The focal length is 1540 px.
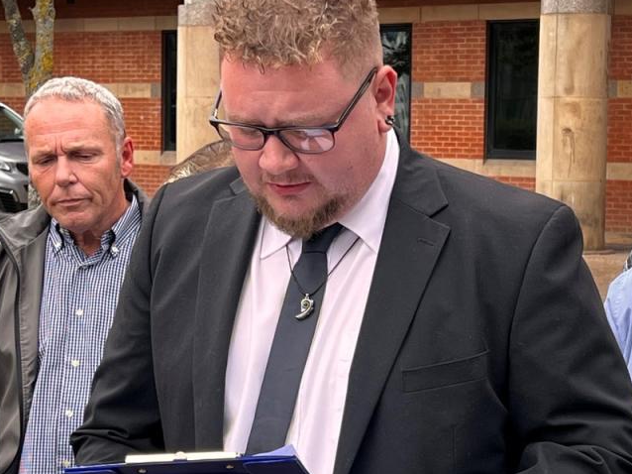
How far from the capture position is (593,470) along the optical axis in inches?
96.2

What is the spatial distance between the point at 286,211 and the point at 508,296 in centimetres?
39

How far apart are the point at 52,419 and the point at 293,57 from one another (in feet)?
5.97

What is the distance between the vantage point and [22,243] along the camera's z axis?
4081mm

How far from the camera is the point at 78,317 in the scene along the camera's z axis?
401cm

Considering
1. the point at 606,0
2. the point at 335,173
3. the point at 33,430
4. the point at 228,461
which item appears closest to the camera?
the point at 228,461

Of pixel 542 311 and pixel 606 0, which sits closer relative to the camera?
pixel 542 311

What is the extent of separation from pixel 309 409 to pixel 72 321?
162cm

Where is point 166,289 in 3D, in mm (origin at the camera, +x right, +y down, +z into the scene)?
(-268, 93, 2765)

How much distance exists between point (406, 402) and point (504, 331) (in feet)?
0.66

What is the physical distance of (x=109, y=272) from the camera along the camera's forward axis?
13.4ft

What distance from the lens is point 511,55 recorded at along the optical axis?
21.9 m

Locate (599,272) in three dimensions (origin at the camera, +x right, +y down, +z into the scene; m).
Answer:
(3.06, 0.38, 16.67)

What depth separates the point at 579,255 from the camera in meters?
2.58

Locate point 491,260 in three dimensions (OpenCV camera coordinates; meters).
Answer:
(0.29, 0.04, 2.53)

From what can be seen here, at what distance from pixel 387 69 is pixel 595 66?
1613cm

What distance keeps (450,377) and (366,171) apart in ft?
1.19

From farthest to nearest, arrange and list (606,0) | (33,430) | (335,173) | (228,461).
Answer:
(606,0) → (33,430) → (335,173) → (228,461)

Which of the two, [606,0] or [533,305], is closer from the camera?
[533,305]

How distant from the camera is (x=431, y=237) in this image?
8.43 ft

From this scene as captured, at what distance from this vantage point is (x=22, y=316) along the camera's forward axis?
3.97m

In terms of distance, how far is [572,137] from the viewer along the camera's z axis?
1828cm

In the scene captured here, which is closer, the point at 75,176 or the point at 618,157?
the point at 75,176
